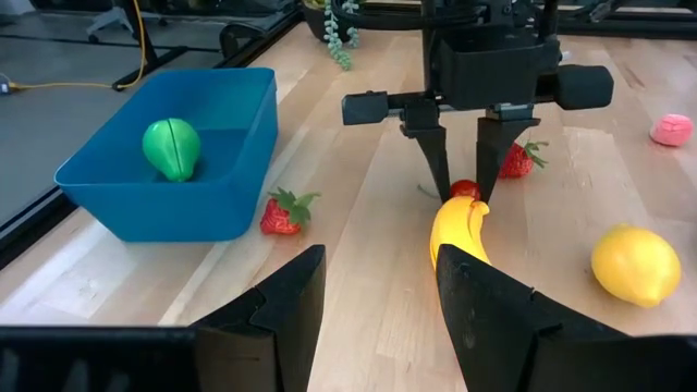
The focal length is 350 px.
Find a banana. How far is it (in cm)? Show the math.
Position in the image: (459, 221)
Edge pixels: (431, 232), (479, 231)
Size in pixels = sqrt((479 - 431)**2 + (232 - 231)**2) = 48 px
Actual size ~ 3.2 cm
Distance = focal length * actual size / size in pixels = 350 * 3.2 / 48 = 23.3 cm
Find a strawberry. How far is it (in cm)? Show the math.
Position in the image: (286, 213)
Edge pixels: (265, 209), (309, 216)
Size in pixels = sqrt((309 - 265)**2 + (216 - 209)**2) = 45 px
Actual size ~ 3.4 cm
Distance = focal length * actual size / size in pixels = 350 * 3.4 / 45 = 26.4 cm
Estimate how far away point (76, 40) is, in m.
3.148
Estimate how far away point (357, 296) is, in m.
0.233
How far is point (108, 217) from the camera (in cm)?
25.1
